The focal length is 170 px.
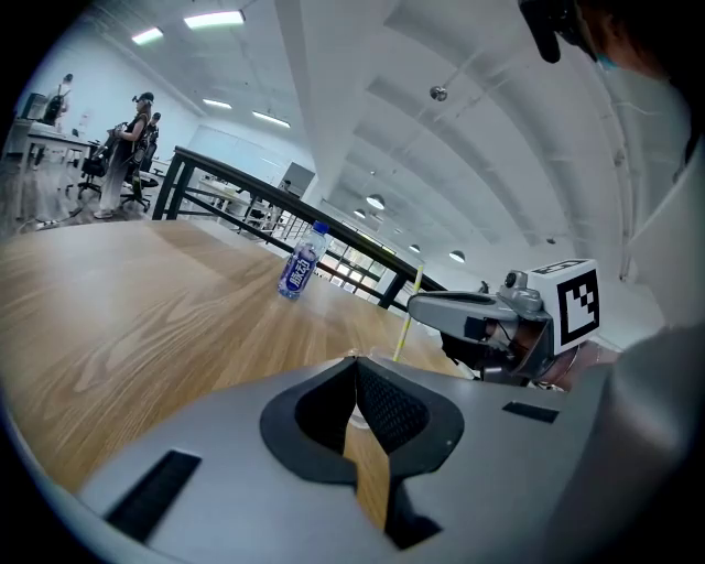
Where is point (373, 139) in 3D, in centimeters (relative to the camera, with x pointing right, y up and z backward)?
(48.0, 334.5, -324.3)

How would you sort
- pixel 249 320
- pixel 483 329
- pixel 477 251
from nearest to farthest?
1. pixel 483 329
2. pixel 249 320
3. pixel 477 251

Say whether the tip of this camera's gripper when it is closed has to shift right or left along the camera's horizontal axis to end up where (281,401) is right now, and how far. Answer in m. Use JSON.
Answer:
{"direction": "left", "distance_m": 0.037}

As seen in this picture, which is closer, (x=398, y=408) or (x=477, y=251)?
(x=398, y=408)

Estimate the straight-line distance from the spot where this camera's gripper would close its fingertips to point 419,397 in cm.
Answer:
5.6

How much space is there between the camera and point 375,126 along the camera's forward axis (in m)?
2.865

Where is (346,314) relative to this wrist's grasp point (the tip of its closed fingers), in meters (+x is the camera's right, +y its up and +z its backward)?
(-0.032, -0.058, -0.419)

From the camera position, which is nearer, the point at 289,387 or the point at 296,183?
the point at 289,387

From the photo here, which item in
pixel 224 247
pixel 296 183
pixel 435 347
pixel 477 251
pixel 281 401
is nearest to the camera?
pixel 281 401

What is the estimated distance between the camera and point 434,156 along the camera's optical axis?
2.984 meters

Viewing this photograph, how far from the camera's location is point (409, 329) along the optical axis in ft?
2.377

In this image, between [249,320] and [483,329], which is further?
[249,320]

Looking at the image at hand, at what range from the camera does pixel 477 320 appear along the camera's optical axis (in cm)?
12.4

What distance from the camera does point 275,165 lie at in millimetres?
4136

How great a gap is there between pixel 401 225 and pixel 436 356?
6.476 m

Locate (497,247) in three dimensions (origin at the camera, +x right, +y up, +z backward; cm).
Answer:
(488.9, 111.6, -458.4)

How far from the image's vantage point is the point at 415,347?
1.864 feet

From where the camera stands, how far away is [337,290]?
0.716 m

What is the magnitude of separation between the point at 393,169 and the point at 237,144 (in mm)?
4642

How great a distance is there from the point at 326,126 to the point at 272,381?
3.427m

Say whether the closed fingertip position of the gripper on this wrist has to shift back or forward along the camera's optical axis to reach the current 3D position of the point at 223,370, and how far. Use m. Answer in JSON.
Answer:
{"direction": "forward", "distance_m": 0.049}

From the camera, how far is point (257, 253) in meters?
0.575

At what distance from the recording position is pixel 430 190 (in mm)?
4033

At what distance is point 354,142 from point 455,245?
16.152 feet

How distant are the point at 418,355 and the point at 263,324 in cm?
48.3

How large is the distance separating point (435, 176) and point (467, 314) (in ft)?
15.397

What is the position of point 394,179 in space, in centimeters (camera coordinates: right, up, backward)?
(118.1, 290.8, -428.2)
